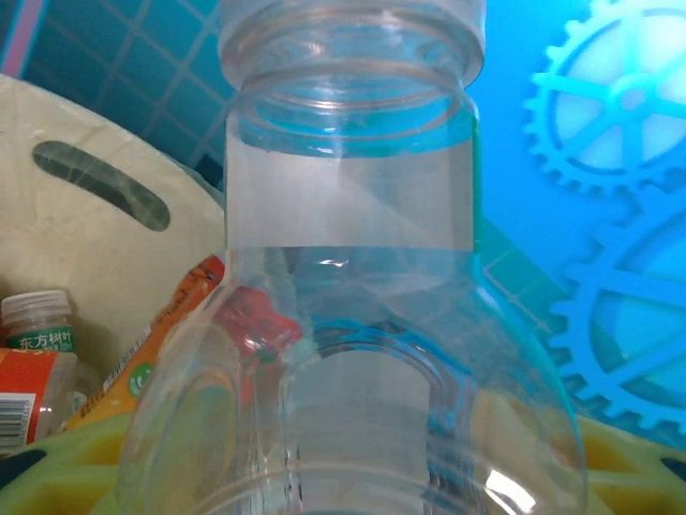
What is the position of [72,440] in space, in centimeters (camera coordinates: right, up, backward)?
(-4.4, -3.0, -6.7)

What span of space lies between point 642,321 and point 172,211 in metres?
0.374

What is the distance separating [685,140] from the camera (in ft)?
0.872

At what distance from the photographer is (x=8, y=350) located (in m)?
0.242

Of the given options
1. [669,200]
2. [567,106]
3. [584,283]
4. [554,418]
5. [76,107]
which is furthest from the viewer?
[584,283]

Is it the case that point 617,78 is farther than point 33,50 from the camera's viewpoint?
No

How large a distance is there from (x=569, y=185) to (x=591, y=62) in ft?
0.257

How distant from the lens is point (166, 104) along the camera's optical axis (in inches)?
11.66

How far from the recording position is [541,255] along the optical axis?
32.0 centimetres

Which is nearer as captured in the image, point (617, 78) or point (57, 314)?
point (617, 78)

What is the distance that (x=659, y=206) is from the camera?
28.9 centimetres

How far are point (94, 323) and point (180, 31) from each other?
226 mm

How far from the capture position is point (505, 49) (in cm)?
25.4

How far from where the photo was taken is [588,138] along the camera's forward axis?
273mm

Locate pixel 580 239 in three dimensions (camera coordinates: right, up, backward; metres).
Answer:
(0.177, 0.013, -0.309)

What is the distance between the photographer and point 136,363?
18.8cm

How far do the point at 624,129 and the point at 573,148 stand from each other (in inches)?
1.21
